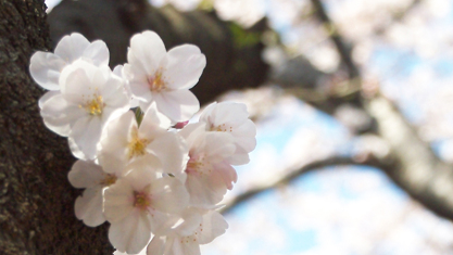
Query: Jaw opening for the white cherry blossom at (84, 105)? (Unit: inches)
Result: approximately 1.2 in
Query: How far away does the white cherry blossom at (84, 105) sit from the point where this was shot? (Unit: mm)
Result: approximately 339 mm
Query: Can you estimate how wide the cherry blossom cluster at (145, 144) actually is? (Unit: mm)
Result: approximately 71 mm
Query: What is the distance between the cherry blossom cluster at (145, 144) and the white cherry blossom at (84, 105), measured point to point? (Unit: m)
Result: approximately 0.027 m
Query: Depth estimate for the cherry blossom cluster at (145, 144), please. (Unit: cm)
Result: approximately 34.2 cm
